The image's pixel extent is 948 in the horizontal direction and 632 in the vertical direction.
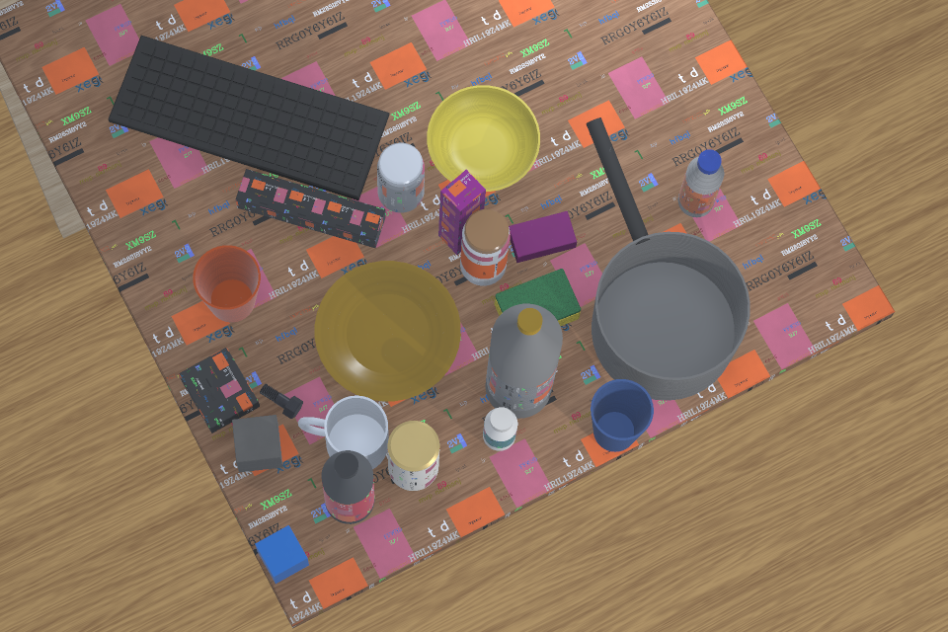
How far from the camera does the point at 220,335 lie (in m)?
3.27

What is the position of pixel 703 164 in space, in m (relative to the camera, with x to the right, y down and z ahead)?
(0.297, -0.196, 3.191)

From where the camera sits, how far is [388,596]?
413.2cm

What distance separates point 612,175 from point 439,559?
3.727 ft

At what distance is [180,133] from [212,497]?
39.59 inches

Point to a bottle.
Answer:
(701, 184)

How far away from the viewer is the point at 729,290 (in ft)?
10.72

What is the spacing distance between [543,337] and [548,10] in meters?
0.62

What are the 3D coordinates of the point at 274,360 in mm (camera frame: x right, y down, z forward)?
(-264, 59, 3264)

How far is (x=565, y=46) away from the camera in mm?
3402

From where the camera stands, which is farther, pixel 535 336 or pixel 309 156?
pixel 309 156

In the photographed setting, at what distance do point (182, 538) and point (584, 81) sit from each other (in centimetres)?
121.6

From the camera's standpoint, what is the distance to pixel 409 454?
3.11m

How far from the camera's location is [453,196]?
3143mm

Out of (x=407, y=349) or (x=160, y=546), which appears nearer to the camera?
(x=407, y=349)

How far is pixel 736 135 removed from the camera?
132.76 inches

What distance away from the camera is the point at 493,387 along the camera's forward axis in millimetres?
3174
